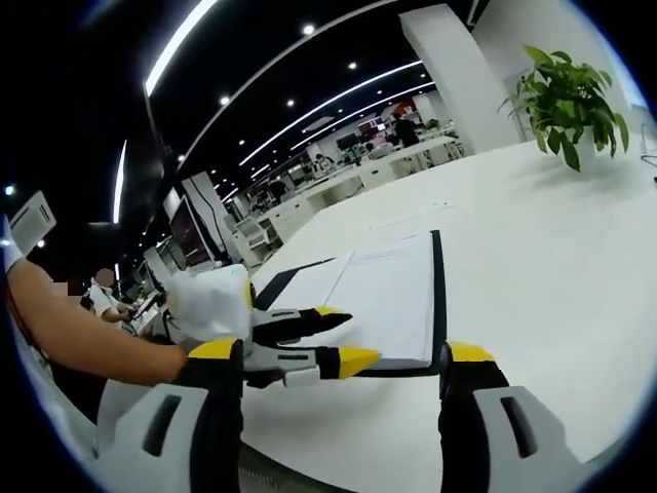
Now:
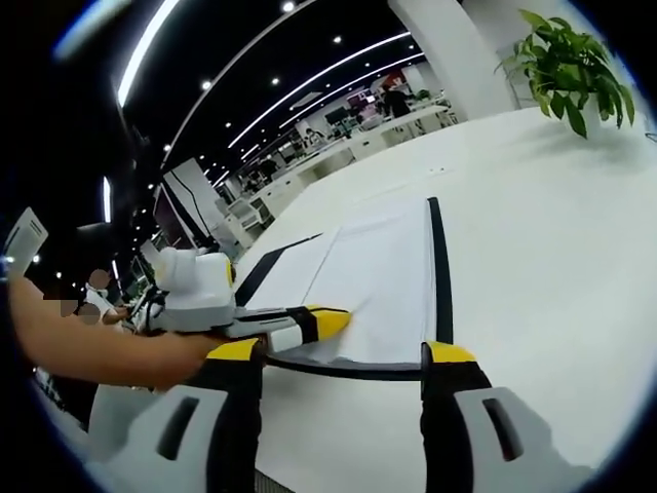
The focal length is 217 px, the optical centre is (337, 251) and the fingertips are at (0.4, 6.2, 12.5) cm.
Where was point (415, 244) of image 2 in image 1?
[418, 272]
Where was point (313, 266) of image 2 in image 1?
[326, 287]
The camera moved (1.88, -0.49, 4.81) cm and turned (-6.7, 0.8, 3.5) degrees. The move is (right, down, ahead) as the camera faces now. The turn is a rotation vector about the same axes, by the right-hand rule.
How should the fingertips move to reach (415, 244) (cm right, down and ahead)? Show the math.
In image 1: (418, 272)
Lens distortion: small
Corrected for the turn = (418, 272) rotated by (6.7, -0.8, -3.5) degrees = (415, 242)
Disparity in y = 242 - 244 = -2 px, too small to triangulate
Depth ≈ 27.5 cm
Right of the camera ≈ 10.3 cm
Down from the camera ≈ -0.9 cm
From the fingertips = (right, down, depth) - fingertips = (10.3, -0.9, 27.5) - (0.4, 6.2, 12.5) = (9.9, -7.1, 15.0) cm
If I closed now, would that point be between the fingertips? no
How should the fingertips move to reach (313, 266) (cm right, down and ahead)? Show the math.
In image 1: (326, 287)
Lens distortion: small
Corrected for the turn = (326, 287) rotated by (6.7, -0.8, -3.5) degrees = (325, 262)
Disparity in x = 325 - 313 = 12 px
Pixels from centre = 325 - 337 = -12 px
Depth = (focal length * move right - pixels from centre * move ahead) / disparity = (217 * 1.88 - (-12) * 4.81) / 12 = (407.96 - (-57.72)) / 12 = 465.68 / 12 = 38.8 cm
Right of the camera = (x - centre x) * depth / focal length = (313 - 337) * 38.8 / 217 = -4.3 cm
Down from the camera = (y - centre y) * depth / focal length = (266 - 251) * 38.8 / 217 = 2.7 cm
From the fingertips = (right, down, depth) - fingertips = (-4.3, 2.7, 38.8) - (0.4, 6.2, 12.5) = (-4.7, -3.5, 26.3) cm
If I closed now, would that point be between the fingertips? no
